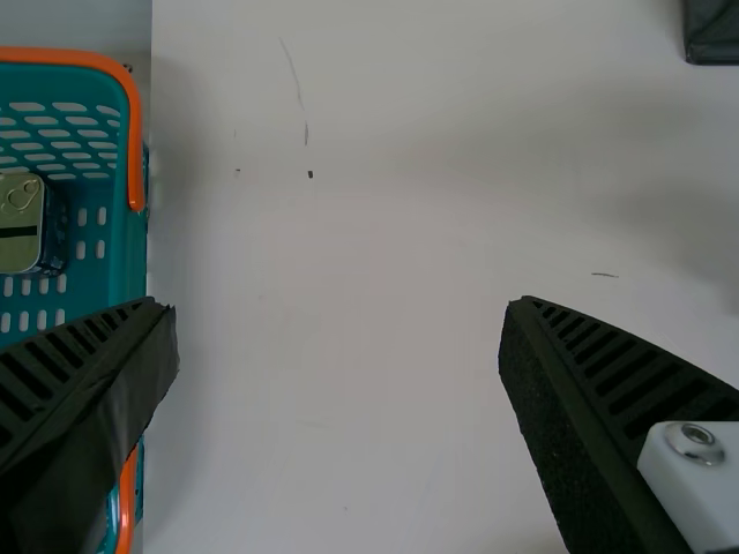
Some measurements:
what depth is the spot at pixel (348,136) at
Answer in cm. 37.8 cm
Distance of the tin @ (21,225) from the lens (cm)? 43.0 cm
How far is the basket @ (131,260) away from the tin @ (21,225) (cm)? 22.5 cm
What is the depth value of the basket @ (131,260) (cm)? 29.6 cm
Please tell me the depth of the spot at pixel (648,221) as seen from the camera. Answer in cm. 38.5 cm
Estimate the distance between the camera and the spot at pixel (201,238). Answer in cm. 35.3 cm
